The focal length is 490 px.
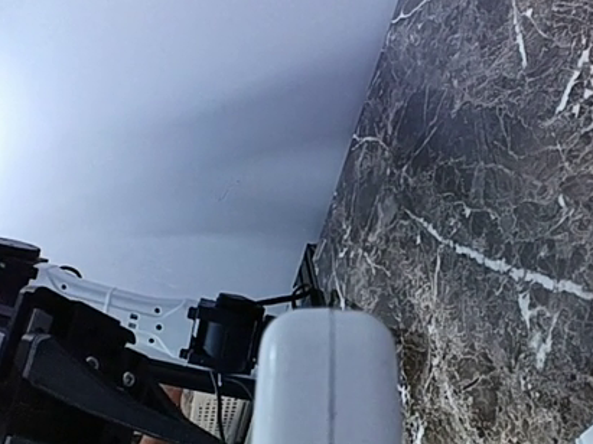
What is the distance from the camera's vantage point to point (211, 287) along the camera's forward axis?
78.0 cm

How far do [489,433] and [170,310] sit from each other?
0.377 meters

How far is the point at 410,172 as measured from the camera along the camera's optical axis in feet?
1.398

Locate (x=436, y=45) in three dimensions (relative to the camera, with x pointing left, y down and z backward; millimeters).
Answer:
(-129, -166, -429)

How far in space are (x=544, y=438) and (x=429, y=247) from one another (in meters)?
0.187

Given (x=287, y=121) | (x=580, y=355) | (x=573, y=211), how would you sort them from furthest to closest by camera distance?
1. (x=287, y=121)
2. (x=573, y=211)
3. (x=580, y=355)

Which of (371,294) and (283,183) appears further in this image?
(283,183)

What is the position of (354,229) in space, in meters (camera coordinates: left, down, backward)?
(-0.064, 0.009, -0.548)

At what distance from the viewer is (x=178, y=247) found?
74.7 cm

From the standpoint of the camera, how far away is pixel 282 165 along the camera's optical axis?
0.704 meters

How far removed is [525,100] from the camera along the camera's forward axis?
266 millimetres

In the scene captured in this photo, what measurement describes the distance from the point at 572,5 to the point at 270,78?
47.1cm

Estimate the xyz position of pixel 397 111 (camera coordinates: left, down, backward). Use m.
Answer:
(-0.104, -0.115, -0.500)

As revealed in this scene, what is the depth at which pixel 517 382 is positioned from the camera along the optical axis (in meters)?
0.217

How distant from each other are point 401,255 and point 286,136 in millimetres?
340

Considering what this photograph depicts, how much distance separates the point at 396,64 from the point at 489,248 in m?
0.333

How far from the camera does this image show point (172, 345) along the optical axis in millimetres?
517

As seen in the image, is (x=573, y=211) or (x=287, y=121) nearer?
(x=573, y=211)

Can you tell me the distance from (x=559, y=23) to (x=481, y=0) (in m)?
0.126

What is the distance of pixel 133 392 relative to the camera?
7.87 inches

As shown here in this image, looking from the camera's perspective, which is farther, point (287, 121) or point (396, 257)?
point (287, 121)

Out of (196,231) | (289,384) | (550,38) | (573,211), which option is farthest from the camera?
(196,231)

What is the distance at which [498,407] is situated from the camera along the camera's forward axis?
0.225m
